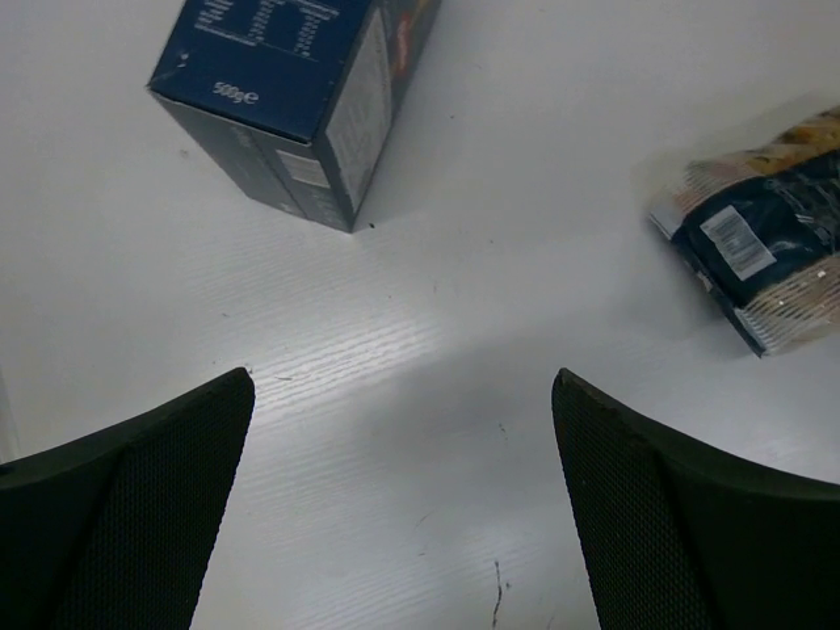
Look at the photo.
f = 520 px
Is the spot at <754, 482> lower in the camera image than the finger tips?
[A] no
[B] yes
B
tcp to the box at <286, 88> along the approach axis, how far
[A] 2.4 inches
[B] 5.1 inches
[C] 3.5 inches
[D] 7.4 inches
B
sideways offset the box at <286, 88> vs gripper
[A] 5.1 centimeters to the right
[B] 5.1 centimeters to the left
B
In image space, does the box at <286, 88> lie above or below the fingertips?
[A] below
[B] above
B
